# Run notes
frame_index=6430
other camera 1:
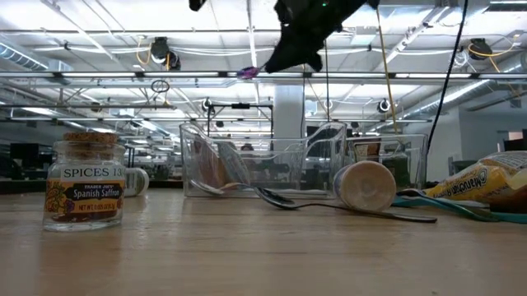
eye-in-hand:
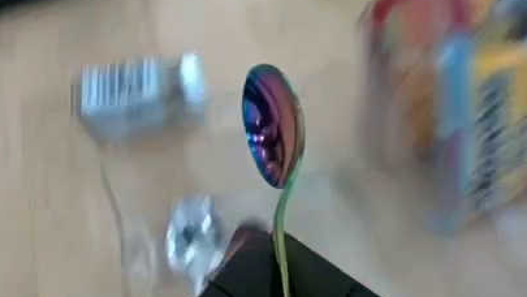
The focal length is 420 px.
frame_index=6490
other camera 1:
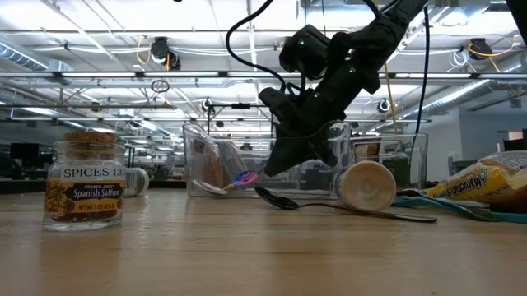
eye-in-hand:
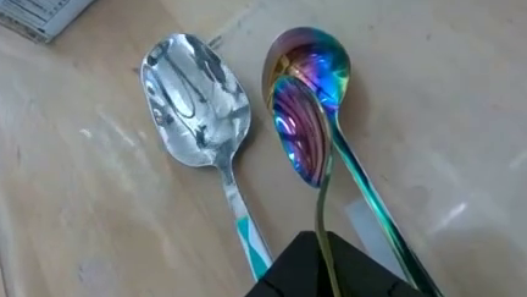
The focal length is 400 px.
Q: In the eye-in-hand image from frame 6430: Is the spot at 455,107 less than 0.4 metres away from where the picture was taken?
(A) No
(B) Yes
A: B
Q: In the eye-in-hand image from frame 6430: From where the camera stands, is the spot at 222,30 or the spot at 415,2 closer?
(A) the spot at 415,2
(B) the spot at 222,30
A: A
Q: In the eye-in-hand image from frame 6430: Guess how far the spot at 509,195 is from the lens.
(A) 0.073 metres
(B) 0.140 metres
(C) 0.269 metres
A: C
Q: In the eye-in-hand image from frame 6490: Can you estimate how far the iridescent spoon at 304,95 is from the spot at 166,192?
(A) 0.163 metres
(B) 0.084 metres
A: B
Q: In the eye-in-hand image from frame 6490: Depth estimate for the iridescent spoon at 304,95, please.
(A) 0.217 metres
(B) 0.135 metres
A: B
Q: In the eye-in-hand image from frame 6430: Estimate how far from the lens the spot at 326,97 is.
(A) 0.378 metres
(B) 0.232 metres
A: A
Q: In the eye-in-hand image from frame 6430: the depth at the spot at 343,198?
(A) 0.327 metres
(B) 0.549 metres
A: A
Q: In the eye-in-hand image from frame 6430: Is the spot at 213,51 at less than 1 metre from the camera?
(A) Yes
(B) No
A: A
